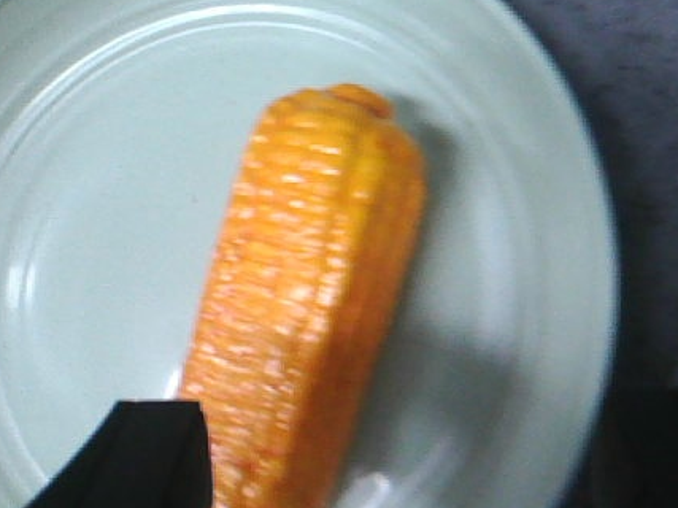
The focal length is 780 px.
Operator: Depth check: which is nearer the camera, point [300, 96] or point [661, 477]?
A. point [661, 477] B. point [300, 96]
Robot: A
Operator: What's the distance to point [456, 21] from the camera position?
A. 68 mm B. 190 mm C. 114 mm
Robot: B
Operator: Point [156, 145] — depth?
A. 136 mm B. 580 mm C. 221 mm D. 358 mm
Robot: C
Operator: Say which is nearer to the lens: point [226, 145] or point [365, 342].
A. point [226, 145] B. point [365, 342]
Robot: B
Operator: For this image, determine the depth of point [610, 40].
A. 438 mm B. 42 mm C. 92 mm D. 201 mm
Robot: D
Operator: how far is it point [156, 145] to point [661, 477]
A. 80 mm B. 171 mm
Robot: B
